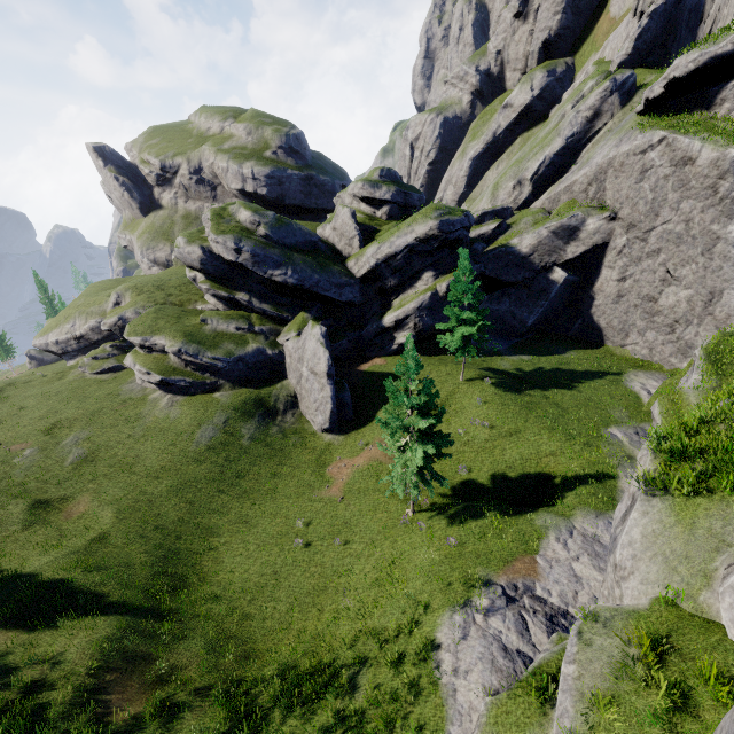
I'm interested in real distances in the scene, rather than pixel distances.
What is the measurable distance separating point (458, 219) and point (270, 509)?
2758cm

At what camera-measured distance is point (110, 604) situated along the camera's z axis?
17969 mm

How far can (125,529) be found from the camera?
898 inches

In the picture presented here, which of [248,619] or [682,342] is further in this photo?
[682,342]

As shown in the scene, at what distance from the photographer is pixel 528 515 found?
1830 centimetres

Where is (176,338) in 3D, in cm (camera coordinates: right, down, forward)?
(-1758, -259, 3378)

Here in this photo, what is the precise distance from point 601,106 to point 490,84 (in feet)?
104

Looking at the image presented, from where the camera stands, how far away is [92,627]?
16.2 meters

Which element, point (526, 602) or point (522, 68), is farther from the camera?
point (522, 68)

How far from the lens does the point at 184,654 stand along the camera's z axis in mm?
16266

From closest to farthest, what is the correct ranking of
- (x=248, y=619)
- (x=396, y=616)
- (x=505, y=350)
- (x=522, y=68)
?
(x=396, y=616) < (x=248, y=619) < (x=505, y=350) < (x=522, y=68)

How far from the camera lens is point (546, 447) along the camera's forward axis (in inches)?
922

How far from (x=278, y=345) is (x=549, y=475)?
25.3m

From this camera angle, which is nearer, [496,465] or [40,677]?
[40,677]

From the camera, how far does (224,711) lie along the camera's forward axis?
12984 mm

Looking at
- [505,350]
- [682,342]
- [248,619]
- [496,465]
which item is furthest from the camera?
[505,350]

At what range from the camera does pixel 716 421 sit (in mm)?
10922

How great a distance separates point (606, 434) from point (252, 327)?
99.5 ft

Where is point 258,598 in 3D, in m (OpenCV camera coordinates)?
(-5.73, 12.21, 19.39)

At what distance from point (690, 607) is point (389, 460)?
61.6 feet

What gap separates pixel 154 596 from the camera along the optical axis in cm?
1908

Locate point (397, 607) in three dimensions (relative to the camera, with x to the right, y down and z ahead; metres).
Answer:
(1.30, 10.31, 15.75)

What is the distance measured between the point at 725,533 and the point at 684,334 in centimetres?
2611
